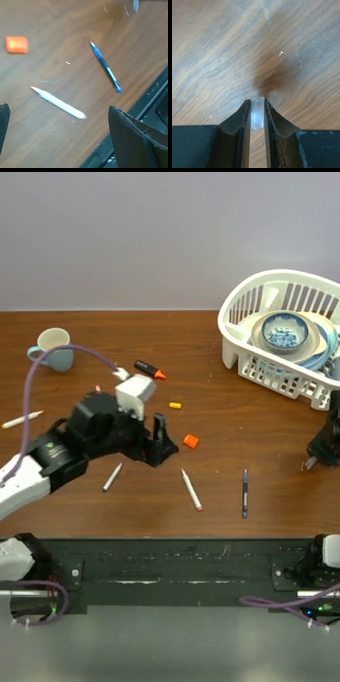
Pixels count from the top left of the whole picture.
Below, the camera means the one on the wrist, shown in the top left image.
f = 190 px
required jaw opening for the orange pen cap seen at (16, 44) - 3.8 cm
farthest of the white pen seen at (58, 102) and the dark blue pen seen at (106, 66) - the dark blue pen
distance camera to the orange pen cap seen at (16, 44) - 31.8 cm
